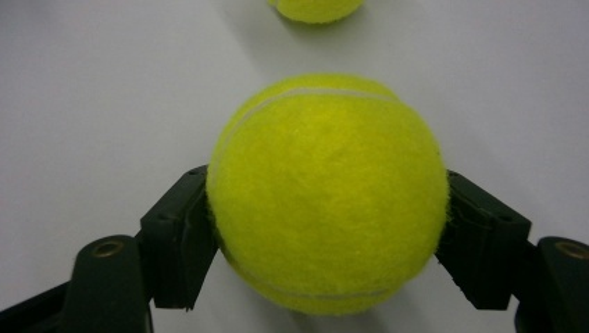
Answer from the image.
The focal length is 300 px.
For the tennis ball at x=328, y=181, the width is 5.7 cm.
